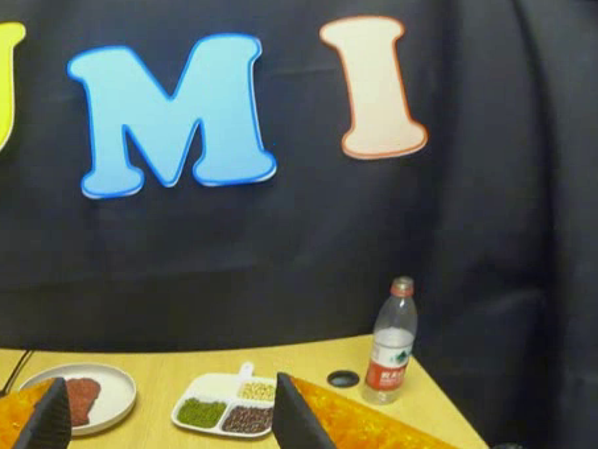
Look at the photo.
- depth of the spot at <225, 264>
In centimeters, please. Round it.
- Maybe 75 cm.
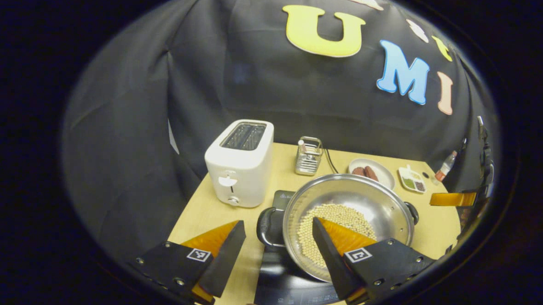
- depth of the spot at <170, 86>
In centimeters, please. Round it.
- Maybe 49 cm.
